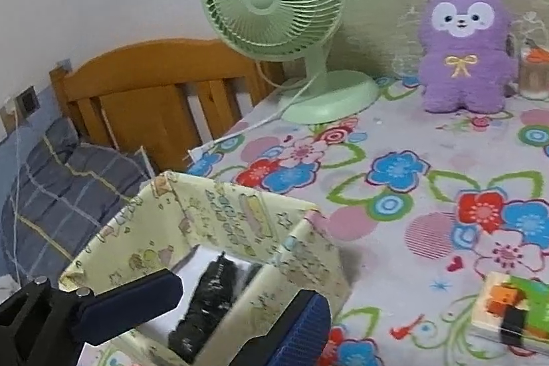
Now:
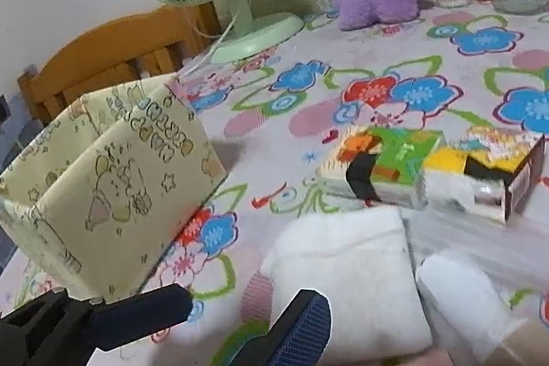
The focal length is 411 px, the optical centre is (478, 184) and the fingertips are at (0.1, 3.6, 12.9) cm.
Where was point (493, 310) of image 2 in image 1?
out of view
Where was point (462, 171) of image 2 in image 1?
out of view
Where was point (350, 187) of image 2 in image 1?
[499, 337]
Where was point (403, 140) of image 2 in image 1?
[546, 300]
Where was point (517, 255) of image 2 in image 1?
out of view
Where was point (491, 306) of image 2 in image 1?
out of view
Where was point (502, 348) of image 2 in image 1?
out of view
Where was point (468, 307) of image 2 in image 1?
out of view
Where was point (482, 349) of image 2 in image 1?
out of view
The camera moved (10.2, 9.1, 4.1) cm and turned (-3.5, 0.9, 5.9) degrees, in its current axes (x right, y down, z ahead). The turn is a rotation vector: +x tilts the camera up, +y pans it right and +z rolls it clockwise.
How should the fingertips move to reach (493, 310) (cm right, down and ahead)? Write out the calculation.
Same point in image 1: out of view, so can't triangulate
Depth ≈ 17.2 cm
Right of the camera ≈ 0.7 cm
Down from the camera ≈ 5.5 cm
From the fingertips = (right, down, depth) - fingertips = (0.7, 5.5, 17.2) - (0.1, 3.6, 12.9) = (0.6, 1.9, 4.3) cm
Between the fingers? no
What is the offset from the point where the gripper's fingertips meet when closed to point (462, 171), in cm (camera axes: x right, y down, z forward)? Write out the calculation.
Same point in image 1: out of view, so can't triangulate
Depth ≈ 21.1 cm
Right of the camera = (x - centre x) · depth / focal length = (462 - 478) · 21.1 / 411 = -0.8 cm
Down from the camera = (y - centre y) · depth / focal length = (171 - 184) · 21.1 / 411 = -0.7 cm
From the fingertips = (right, down, depth) - fingertips = (-0.8, -0.7, 21.1) - (0.1, 3.6, 12.9) = (-0.9, -4.3, 8.2) cm
Between the fingers? no
